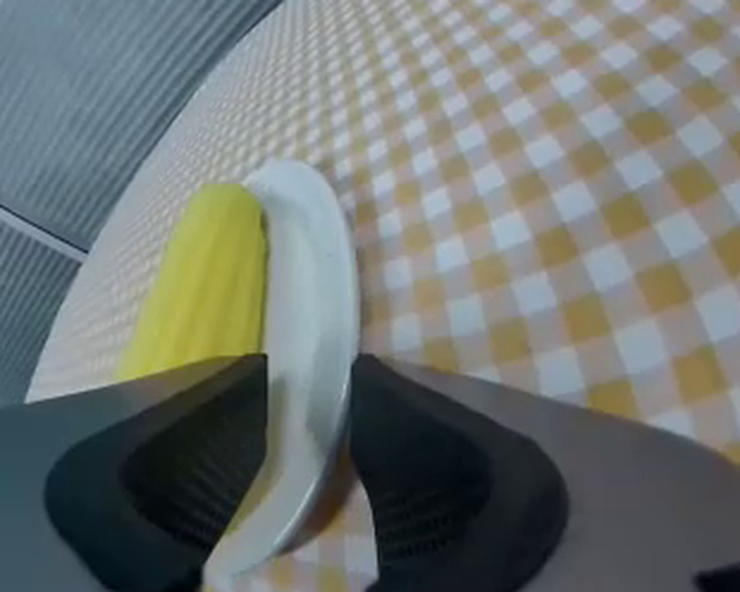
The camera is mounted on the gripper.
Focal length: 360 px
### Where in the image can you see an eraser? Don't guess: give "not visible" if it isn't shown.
not visible

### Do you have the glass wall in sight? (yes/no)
no

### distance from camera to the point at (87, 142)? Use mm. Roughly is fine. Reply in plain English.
Its depth is about 494 mm.

